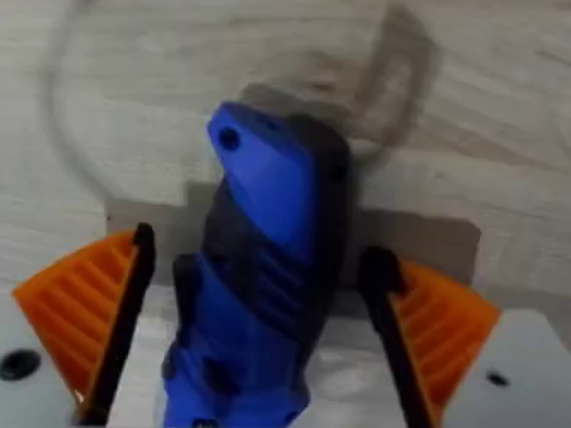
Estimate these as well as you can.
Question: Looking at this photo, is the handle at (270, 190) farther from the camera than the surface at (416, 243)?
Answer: nope

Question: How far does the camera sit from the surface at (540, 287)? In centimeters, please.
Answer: approx. 20.2cm

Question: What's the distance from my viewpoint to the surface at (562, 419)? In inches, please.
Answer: approx. 4.3in

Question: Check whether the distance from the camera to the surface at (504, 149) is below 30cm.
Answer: yep

